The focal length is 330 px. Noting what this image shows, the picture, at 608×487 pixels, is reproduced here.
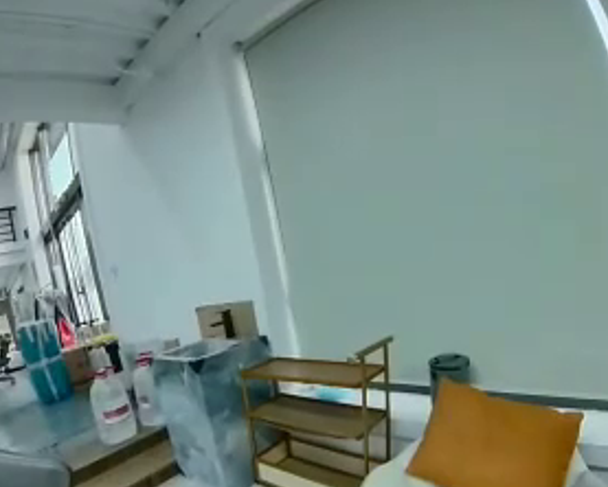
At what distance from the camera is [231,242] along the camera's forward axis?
1923 millimetres

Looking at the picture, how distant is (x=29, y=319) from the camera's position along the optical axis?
4.82 m

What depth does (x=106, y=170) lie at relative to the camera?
2.84m

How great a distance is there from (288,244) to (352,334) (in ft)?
2.05

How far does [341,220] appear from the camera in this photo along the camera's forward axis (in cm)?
172.8

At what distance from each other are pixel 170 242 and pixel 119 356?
3.327ft

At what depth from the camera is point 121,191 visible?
2689 mm

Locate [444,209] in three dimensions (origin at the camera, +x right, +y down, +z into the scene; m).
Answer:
(0.591, -0.161, 1.431)

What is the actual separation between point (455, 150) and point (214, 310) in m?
1.52

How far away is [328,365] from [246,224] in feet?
2.89

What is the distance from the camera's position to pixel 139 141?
96.36 inches

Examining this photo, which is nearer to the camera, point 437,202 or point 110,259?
point 437,202

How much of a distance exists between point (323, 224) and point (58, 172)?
502.5 cm

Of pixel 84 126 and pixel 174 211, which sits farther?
pixel 84 126

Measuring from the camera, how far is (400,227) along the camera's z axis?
154.9 centimetres

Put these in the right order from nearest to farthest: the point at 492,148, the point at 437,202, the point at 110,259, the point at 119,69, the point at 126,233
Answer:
the point at 492,148, the point at 437,202, the point at 119,69, the point at 126,233, the point at 110,259

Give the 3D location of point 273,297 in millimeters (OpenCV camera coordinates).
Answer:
(-171, 297, 1860)

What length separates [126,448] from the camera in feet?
5.42

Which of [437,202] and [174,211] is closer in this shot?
[437,202]

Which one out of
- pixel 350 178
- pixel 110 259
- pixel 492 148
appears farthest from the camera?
pixel 110 259

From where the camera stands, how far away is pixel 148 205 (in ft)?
8.00

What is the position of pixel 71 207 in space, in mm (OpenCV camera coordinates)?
(-3316, -726, 4309)

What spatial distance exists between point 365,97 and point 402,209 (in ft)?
1.84
